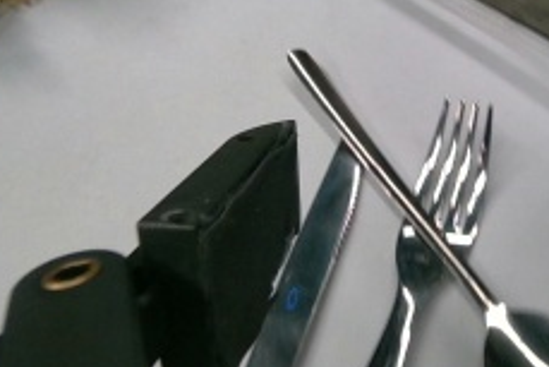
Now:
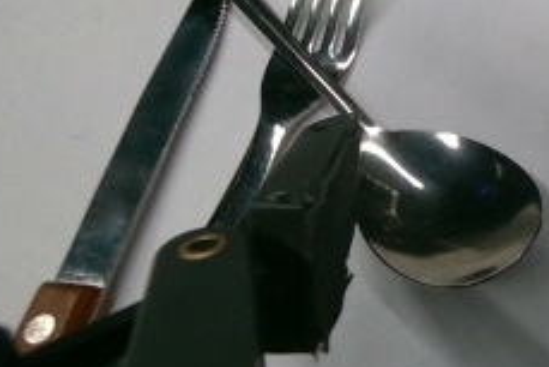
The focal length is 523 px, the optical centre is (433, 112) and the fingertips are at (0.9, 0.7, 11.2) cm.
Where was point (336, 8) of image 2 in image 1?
[461, 188]
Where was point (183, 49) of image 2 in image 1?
[326, 208]
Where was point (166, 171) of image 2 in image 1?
[315, 330]
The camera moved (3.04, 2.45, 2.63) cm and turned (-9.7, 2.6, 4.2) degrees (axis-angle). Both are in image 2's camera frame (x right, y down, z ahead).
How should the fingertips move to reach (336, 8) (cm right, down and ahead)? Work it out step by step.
Same point in image 1: (461, 188)
Lens distortion: small
Without the rotation = (461, 188) rotated by (9.7, -2.6, -4.2) degrees = (439, 98)
Disparity in x = 439 - 336 = 103 px
Pixels from centre = 439 - 433 = 6 px
Depth = (focal length × move right - pixels from centre × move ahead) / disparity = (523 × 3.04 - 6 × 2.63) / 103 = (1589.92 - 15.78) / 103 = 1574.14 / 103 = 15.3 cm
Right of the camera = (x - centre x) × depth / focal length = (336 - 433) × 15.3 / 523 = -2.8 cm
Down from the camera = (y - centre y) × depth / focal length = (8 - 112) × 15.3 / 523 = -3.0 cm
From the fingertips = (right, down, depth) - fingertips = (-2.8, -3.0, 15.3) - (0.9, 0.7, 11.2) = (-3.7, -3.7, 4.1) cm
If I closed now, would that point be between the fingertips? no
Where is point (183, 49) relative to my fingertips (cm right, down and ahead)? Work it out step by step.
Same point in image 1: (326, 208)
Lens distortion: small
Without the rotation = (326, 208) rotated by (9.7, -2.6, -4.2) degrees = (307, 127)
Disparity in x = 307 - 183 = 124 px
Pixels from centre = 307 - 433 = -126 px
Depth = (focal length × move right - pixels from centre × move ahead) / disparity = (523 × 3.04 - (-126) × 2.63) / 124 = (1589.92 - (-331.38)) / 124 = 1921.3 / 124 = 15.5 cm
Right of the camera = (x - centre x) × depth / focal length = (183 - 433) × 15.5 / 523 = -7.4 cm
Down from the camera = (y - centre y) × depth / focal length = (49 - 112) × 15.5 / 523 = -1.9 cm
From the fingertips = (right, down, depth) - fingertips = (-7.4, -1.9, 15.5) - (0.9, 0.7, 11.2) = (-8.3, -2.6, 4.3) cm
If I closed now, would that point be between the fingertips? no
